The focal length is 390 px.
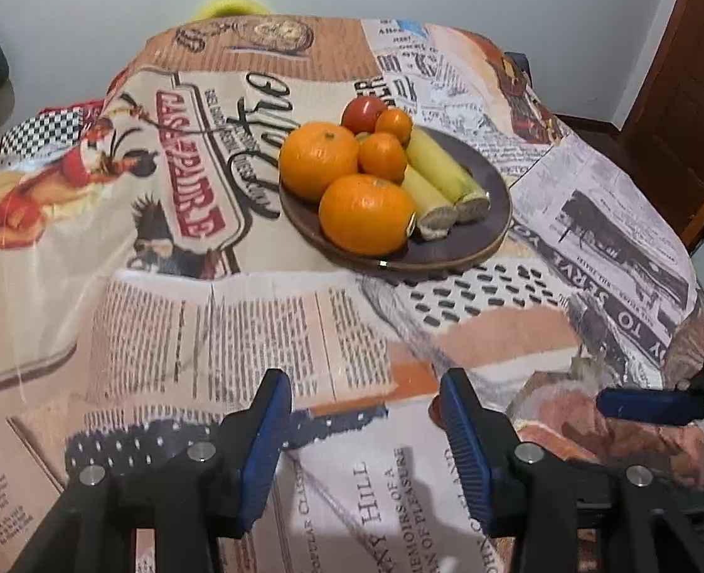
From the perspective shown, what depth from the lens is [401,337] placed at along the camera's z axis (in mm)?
234

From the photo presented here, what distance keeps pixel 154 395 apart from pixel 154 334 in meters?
0.041

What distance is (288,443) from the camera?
18.4 cm

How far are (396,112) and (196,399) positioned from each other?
26.3cm

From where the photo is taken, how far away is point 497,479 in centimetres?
6.9

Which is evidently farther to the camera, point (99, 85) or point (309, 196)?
point (99, 85)

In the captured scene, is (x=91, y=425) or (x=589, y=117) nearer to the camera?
(x=91, y=425)

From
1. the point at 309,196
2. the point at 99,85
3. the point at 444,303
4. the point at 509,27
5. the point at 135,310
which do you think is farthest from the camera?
the point at 509,27

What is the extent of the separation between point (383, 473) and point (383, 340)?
0.270 ft

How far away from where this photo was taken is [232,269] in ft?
0.833

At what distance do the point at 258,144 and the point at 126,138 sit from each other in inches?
5.35

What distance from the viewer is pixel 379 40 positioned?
1.746 ft

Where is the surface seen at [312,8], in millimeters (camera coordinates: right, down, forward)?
(-148, -951, 1071)

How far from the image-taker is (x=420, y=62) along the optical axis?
50.3cm

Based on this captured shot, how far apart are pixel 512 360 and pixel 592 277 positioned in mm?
137

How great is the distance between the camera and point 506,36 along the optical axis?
128.5 centimetres

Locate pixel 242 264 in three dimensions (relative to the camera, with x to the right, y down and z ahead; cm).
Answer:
(-7.5, -1.5, 25.5)

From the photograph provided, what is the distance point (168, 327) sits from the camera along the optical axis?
21.5 centimetres

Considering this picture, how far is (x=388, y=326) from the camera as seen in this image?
0.780ft

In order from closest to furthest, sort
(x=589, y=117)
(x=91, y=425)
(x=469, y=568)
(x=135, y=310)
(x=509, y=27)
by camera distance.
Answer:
(x=469, y=568) < (x=91, y=425) < (x=135, y=310) < (x=509, y=27) < (x=589, y=117)

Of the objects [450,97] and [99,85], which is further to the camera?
[99,85]

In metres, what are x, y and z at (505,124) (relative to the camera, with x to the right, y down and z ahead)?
(0.198, -0.211, 0.442)

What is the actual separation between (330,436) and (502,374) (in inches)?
4.34
